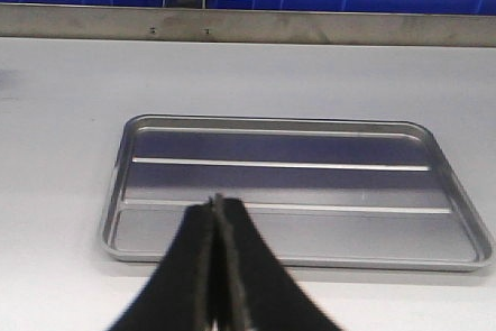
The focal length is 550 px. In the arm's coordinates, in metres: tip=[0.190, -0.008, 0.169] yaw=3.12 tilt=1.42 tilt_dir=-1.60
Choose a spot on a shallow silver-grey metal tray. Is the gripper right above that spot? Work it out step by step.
Shallow silver-grey metal tray: pixel (355, 194)
Spot straight below the gripper: below the picture
Gap right in the picture ≈ 0.097 m
Gap up in the picture ≈ 0.208 m
Picture right, in the arm's axes = (cos(yaw), sin(yaw)) = (cos(3.12), sin(3.12)) = (-1.000, 0.022)
Picture up, in the arm's axes = (-sin(yaw), cos(yaw)) = (-0.022, -1.000)
Move = gap right · picture right + gap up · picture up = 0.097 · (-1.000, 0.022) + 0.208 · (-0.022, -1.000) = (-0.102, -0.206) m
Goal = tip + move = (0.190, -0.008) + (-0.102, -0.206) = (0.088, -0.214) m
Distance to move = √((-0.102)² + (-0.206)²) = 0.230 m
Lined up (within 0.02 m)? 0.230 ≥ 0.02, so no
